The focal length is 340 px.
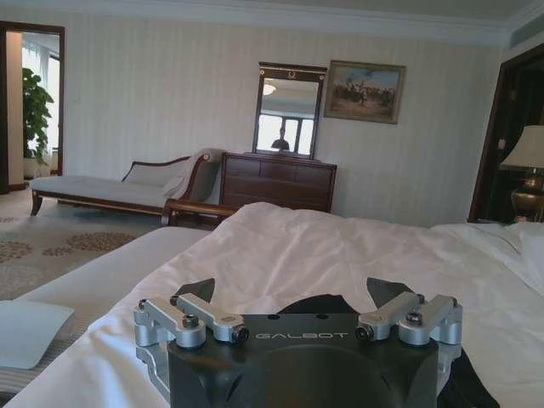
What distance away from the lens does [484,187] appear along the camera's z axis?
11.453ft

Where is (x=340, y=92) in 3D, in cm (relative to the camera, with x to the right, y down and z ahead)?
(73.1, -125.9, 363.5)

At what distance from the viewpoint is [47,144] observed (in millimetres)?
5058

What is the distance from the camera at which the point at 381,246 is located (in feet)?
4.11

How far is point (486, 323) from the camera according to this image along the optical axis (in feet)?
2.40

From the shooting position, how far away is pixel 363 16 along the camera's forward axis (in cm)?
349.6

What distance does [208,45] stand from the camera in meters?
3.71

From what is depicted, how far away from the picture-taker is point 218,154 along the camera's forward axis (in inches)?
131.85

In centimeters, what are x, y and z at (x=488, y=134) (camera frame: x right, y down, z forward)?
(222.6, -76.0, 344.2)

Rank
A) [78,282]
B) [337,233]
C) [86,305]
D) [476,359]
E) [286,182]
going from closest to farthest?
[476,359] → [86,305] → [78,282] → [337,233] → [286,182]

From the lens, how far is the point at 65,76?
12.917ft

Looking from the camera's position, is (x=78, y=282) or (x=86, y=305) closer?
(x=86, y=305)

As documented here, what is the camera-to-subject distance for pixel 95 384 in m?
0.39

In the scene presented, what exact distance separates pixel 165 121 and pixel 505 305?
12.396ft

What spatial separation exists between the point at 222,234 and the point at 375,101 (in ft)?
10.05

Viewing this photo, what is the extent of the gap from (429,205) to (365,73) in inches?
63.03

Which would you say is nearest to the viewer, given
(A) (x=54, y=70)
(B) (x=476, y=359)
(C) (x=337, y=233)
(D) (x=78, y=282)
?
(B) (x=476, y=359)

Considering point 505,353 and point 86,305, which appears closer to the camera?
point 505,353

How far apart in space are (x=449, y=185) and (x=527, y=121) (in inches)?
35.75

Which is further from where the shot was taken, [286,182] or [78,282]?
[286,182]

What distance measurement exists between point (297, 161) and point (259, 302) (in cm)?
276.0

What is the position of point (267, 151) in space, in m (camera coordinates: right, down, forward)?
(-0.064, -0.637, 3.793)

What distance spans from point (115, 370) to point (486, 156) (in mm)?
3934
